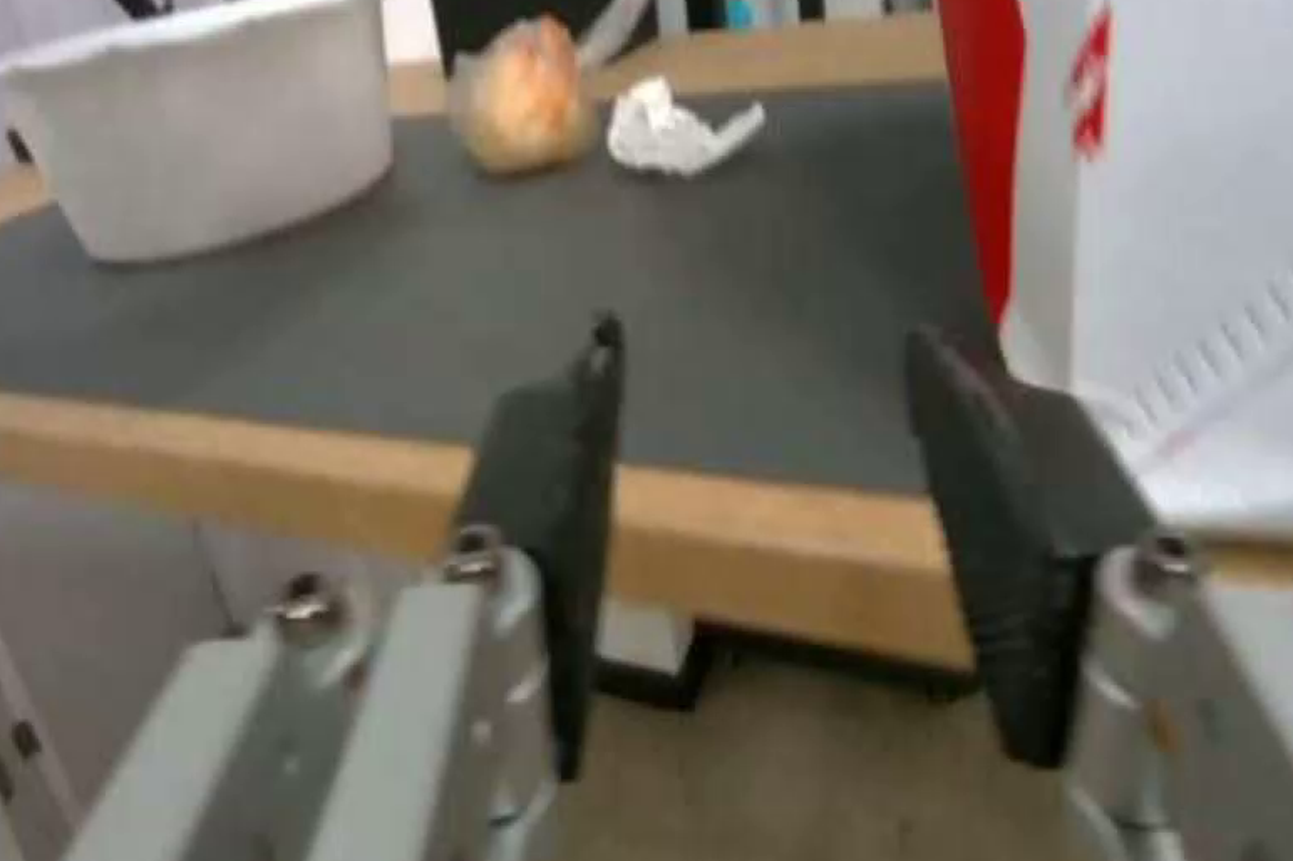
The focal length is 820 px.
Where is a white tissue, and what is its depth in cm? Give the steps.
Pixel: (654, 136)
Opposite edges: (614, 114), (742, 148)
Span in pixels = sqrt((742 - 614)^2 + (148 - 114)^2) = 132 px
Actual span ≈ 8.0 cm
Depth = focal length * actual span / span in pixels = 820 * 8.0 / 132 = 49.7 cm
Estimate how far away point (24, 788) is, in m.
1.11
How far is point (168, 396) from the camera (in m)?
0.34
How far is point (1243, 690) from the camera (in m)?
0.07
